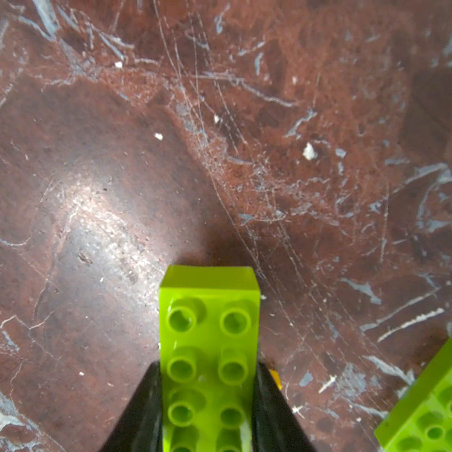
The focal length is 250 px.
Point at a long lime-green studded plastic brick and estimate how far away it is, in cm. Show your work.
Pixel: (209, 298)
Edges: (161, 358), (256, 358)
Apparent size = 256 − 161 = 95 px
Physical size ≈ 3.0 cm
Distance from the camera = focal length × physical size ÷ apparent size = 250 × 3.0 ÷ 95 = 7.9 cm
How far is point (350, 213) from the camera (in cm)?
11.3
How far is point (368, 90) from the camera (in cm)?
10.1
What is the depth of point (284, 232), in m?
0.116
